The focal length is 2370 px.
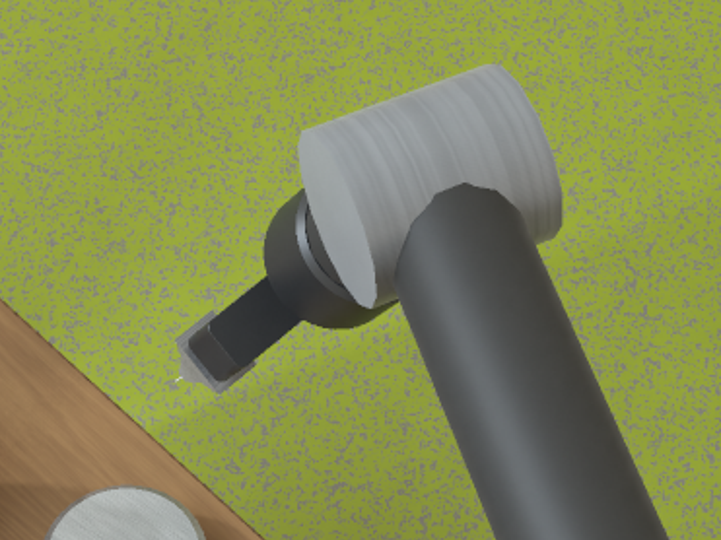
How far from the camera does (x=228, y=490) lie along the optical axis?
199.6 cm

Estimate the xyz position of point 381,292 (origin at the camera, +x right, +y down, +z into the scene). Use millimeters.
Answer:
(9, 9, 958)

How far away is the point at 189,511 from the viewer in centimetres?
120.8

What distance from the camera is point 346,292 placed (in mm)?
1038

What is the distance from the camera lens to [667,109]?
2.208 m

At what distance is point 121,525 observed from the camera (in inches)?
47.22

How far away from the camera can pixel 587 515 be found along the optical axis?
0.859 m

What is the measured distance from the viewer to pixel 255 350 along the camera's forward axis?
1.072 meters

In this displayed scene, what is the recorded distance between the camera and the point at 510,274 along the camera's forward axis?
3.029 ft

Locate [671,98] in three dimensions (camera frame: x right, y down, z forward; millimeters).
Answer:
(292, -162, 2215)

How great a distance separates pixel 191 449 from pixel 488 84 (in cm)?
108.8

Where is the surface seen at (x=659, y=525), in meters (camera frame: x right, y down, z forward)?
(0.110, 0.094, 0.873)

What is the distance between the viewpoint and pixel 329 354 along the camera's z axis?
6.776 ft
